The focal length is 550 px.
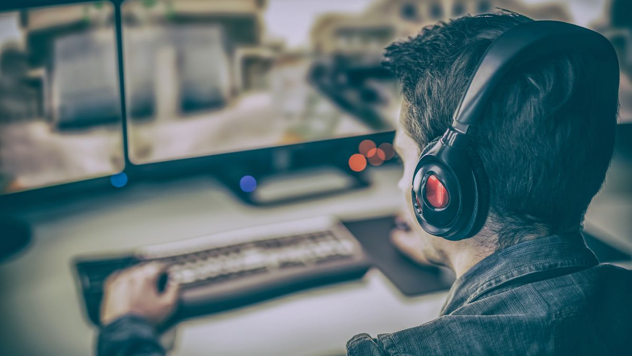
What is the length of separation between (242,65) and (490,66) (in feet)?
2.06

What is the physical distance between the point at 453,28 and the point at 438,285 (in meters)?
0.50

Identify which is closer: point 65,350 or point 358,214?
point 65,350

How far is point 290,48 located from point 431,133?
0.55 metres

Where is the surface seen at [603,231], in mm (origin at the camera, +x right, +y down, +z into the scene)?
(578, 108, 1103)

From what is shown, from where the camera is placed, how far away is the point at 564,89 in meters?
0.49

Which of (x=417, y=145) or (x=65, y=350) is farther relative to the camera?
(x=65, y=350)

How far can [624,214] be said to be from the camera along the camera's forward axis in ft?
3.85

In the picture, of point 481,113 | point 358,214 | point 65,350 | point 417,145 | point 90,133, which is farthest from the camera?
point 358,214

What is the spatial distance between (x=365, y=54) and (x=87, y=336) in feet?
2.45

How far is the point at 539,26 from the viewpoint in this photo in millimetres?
493

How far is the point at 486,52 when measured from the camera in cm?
49

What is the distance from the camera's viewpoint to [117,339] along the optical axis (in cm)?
71

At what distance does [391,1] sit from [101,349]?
838 millimetres

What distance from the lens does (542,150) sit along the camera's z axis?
0.51m

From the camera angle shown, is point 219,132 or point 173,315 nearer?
point 173,315

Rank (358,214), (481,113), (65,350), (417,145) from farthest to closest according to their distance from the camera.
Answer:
(358,214), (65,350), (417,145), (481,113)

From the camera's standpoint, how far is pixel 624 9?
4.12 ft

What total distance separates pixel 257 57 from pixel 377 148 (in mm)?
480

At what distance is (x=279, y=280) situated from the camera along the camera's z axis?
2.99 ft

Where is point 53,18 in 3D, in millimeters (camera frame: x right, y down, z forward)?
(-413, -251, 864)

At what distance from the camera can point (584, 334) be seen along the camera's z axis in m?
0.49

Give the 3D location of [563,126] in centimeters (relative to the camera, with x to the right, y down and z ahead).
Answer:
(23, -5, 51)
